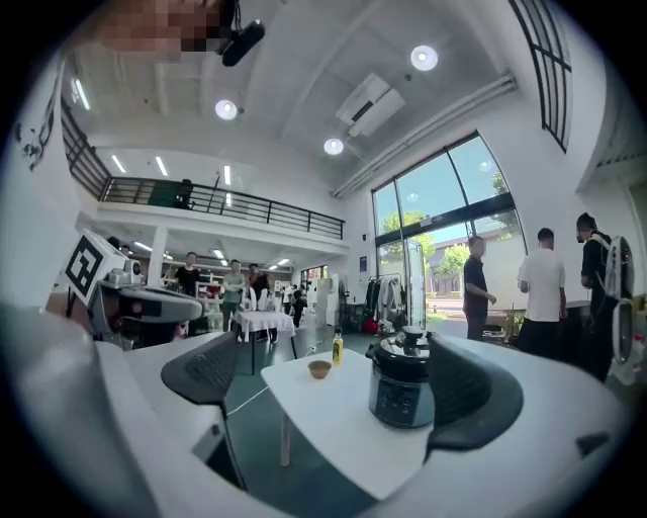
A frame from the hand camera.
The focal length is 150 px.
Q: How do point (295, 213) and the cooker at (404, 390) compare, which is closer to the camera?
A: cooker at (404, 390)
Q: How far off is point (433, 204) from the cooker at (404, 390), in m? Just the number.
A: 4.60
Q: depth check: point (433, 204) vs point (301, 195), which is farther
A: point (301, 195)
Q: quick q: point (244, 196) farther from cam than point (299, 190)?
A: Nope.
Q: Does point (444, 141) appear closer to the camera than point (410, 180) in this picture?
A: Yep.
Q: If I drew a straight line from point (299, 190) to point (244, 196), how long would it be, in m? Just the number.
A: 2.20
